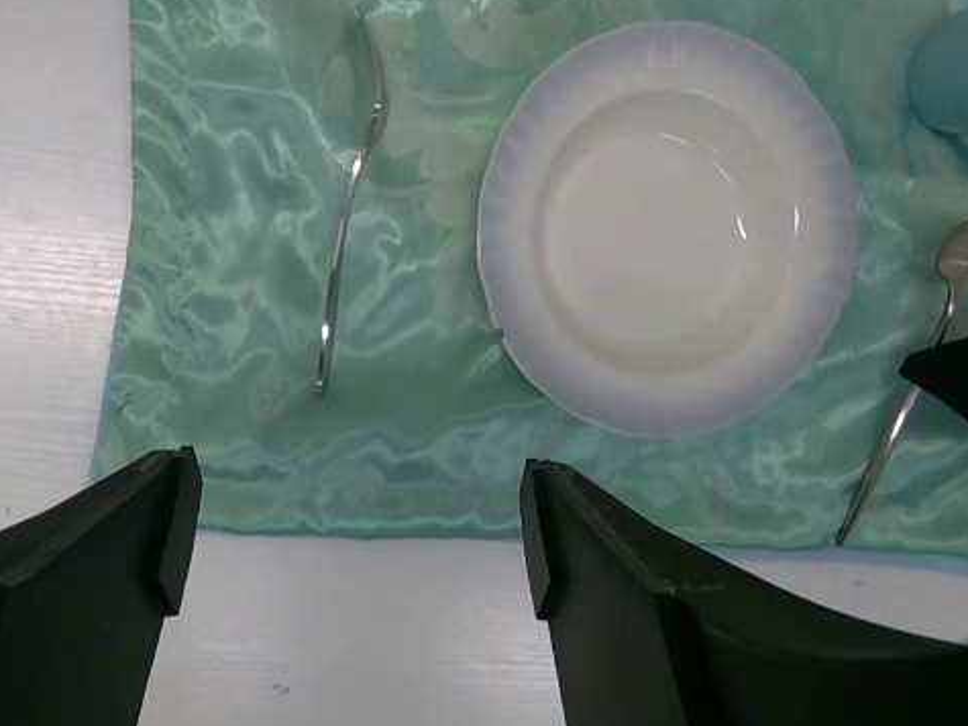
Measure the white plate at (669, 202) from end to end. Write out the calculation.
Physical size ≈ 20.7 cm
Opposite edges: (668, 23), (668, 435)
Apparent size = 435 - 23 = 412 px
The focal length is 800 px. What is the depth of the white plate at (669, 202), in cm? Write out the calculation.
Depth = focal length * physical size / apparent size = 800 * 20.7 / 412 = 40.2 cm
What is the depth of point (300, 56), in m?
0.40
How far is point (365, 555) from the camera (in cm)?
43.7
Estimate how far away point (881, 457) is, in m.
0.47
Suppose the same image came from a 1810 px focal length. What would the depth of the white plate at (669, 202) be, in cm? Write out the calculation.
Depth = focal length * physical size / apparent size = 1810 * 20.7 / 412 = 90.9 cm
